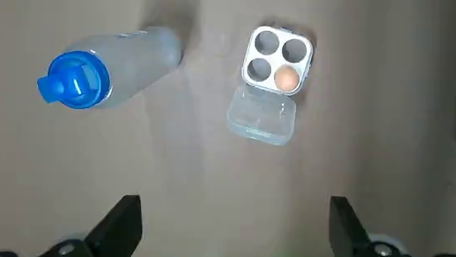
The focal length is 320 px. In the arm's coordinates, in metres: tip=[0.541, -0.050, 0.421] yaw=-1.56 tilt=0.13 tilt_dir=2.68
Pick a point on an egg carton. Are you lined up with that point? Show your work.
Egg carton: pixel (274, 47)
Going straight down, the gripper lands at: (267, 69)
Error right in the image ≈ 0.010 m
Error up in the image ≈ 0.038 m
Image right, in the arm's axes = (cos(yaw), sin(yaw)) = (cos(-1.56), sin(-1.56)) = (0.011, -1.000)
Image up, in the arm's axes = (-sin(yaw), cos(yaw)) = (1.000, 0.011)
Move = error right × image right + error up × image up = 0.010 × (0.011, -1.000) + 0.038 × (1.000, 0.011) = (0.038, -0.010) m
Target = tip + move = (0.541, -0.050) + (0.038, -0.010) = (0.579, -0.060) m
Length of the move = √(0.038² + (-0.010)²) = 0.039 m
Lined up (within 0.02 m)? 0.039 ≥ 0.02, so no
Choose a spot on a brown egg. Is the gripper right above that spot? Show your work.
Brown egg: pixel (287, 78)
Going straight down, the gripper lands at: (267, 69)
Error right in the image ≈ 0.032 m
Error up in the image ≈ -0.007 m
Image right, in the arm's axes = (cos(yaw), sin(yaw)) = (cos(-1.56), sin(-1.56)) = (0.011, -1.000)
Image up, in the arm's axes = (-sin(yaw), cos(yaw)) = (1.000, 0.011)
Move = error right × image right + error up × image up = 0.032 × (0.011, -1.000) + (-0.007) × (1.000, 0.011) = (-0.007, -0.032) m
Target = tip + move = (0.541, -0.050) + (-0.007, -0.032) = (0.534, -0.082) m
Length of the move = √((-0.007)² + (-0.032)²) = 0.033 m
Lined up (within 0.02 m)? 0.033 ≥ 0.02, so no
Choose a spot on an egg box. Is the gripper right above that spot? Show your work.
Egg box: pixel (261, 111)
Going straight down, the gripper lands at: (267, 69)
Error right in the image ≈ -0.008 m
Error up in the image ≈ -0.060 m
Image right, in the arm's axes = (cos(yaw), sin(yaw)) = (cos(-1.56), sin(-1.56)) = (0.011, -1.000)
Image up, in the arm's axes = (-sin(yaw), cos(yaw)) = (1.000, 0.011)
Move = error right × image right + error up × image up = -0.008 × (0.011, -1.000) + (-0.060) × (1.000, 0.011) = (-0.060, 0.007) m
Target = tip + move = (0.541, -0.050) + (-0.060, 0.007) = (0.481, -0.043) m
Length of the move = √((-0.060)² + 0.007²) = 0.060 m
Lined up (within 0.02 m)? 0.060 ≥ 0.02, so no
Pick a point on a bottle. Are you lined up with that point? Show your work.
Bottle: pixel (101, 69)
Going straight down, the gripper lands at: (267, 69)
Error right in the image ≈ -0.173 m
Error up in the image ≈ 0.033 m
Image right, in the arm's axes = (cos(yaw), sin(yaw)) = (cos(-1.56), sin(-1.56)) = (0.011, -1.000)
Image up, in the arm's axes = (-sin(yaw), cos(yaw)) = (1.000, 0.011)
Move = error right × image right + error up × image up = -0.173 × (0.011, -1.000) + 0.033 × (1.000, 0.011) = (0.031, 0.173) m
Target = tip + move = (0.541, -0.050) + (0.031, 0.173) = (0.572, 0.123) m
Length of the move = √(0.031² + 0.173²) = 0.176 m
Lined up (within 0.02 m)? 0.176 ≥ 0.02, so no
